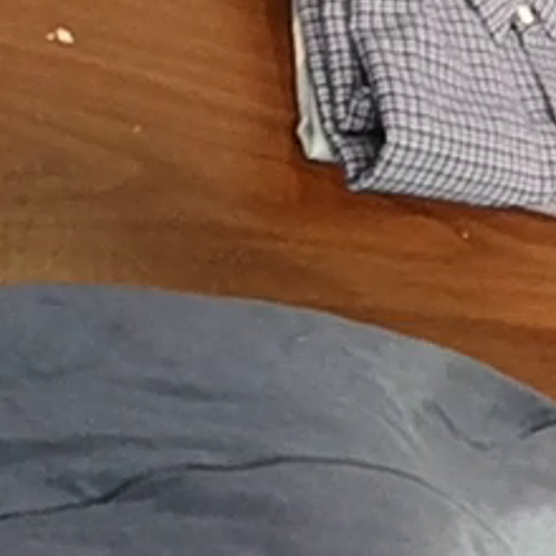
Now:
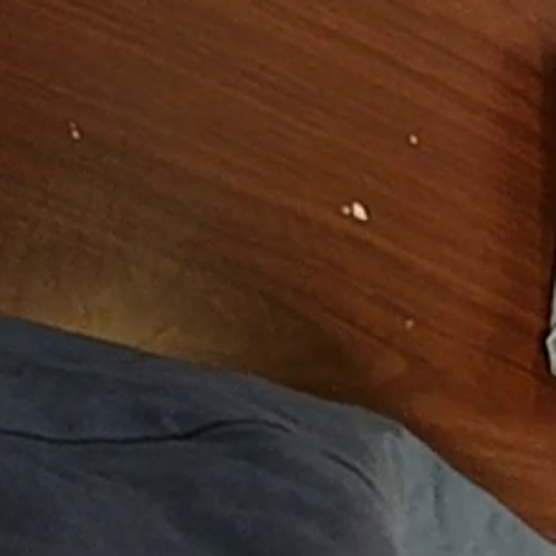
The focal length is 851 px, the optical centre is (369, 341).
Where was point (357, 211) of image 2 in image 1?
[62, 35]
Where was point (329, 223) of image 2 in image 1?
[33, 49]
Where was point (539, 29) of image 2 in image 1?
out of view
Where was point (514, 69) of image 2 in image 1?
out of view
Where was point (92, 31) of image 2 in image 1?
out of view
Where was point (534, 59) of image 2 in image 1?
out of view
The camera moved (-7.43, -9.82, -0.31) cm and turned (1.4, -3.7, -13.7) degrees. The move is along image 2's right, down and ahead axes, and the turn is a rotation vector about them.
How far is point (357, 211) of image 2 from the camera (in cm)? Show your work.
Match in image 1: (62, 35)
Lens distortion: too large to triangulate
Depth by eye ≈ 36.0 cm
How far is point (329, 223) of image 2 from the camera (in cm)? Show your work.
Match in image 1: (33, 49)
Lens distortion: too large to triangulate
Depth by eye ≈ 35.1 cm
